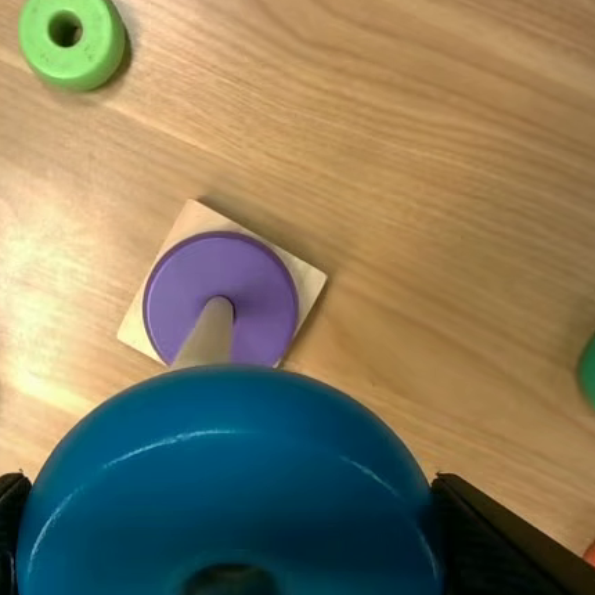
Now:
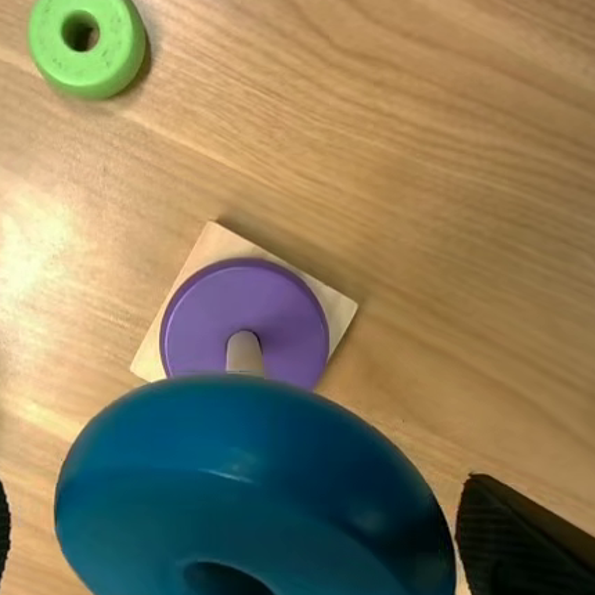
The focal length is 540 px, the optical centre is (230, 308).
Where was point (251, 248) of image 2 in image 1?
[226, 223]
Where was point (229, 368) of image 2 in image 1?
[198, 321]
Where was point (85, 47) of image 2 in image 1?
[69, 44]
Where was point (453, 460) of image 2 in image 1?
[423, 422]
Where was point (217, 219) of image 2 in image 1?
[195, 197]
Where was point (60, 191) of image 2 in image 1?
[50, 176]
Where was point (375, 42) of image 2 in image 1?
[335, 32]
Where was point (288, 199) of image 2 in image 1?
[259, 179]
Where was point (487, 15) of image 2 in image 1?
[437, 6]
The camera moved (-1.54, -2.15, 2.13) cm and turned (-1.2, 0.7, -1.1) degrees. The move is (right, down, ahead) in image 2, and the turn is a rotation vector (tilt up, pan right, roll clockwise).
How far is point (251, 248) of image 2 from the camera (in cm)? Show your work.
Match in image 1: (226, 223)
Lens distortion: small
Corrected for the turn = (226, 223) rotated by (1.2, -0.7, 1.1) degrees = (221, 211)
Parallax in y = 211 - 248 = -37 px
Pixels from centre = 211 - 308 = -97 px
Depth = (focal length * move down - pixels from centre * move ahead) / parallax = (540 * (-2.15) - (-97) * 2.13) / (-37) = (-1161 - (-206.61)) / (-37) = -954.39 / (-37) = 25.8 cm
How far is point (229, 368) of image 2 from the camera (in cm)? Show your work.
Match in image 1: (198, 321)
Lens distortion: small
Corrected for the turn = (198, 321) rotated by (1.2, -0.7, 1.1) degrees = (191, 309)
Parallax in y = 309 - 368 = -59 px
Pixels from centre = 309 - 308 = 1 px
Depth = (focal length * move down - pixels from centre * move ahead) / parallax = (540 * (-2.15) - 1 * 2.13) / (-59) = (-1161 - 2.13) / (-59) = -1163.13 / (-59) = 19.7 cm
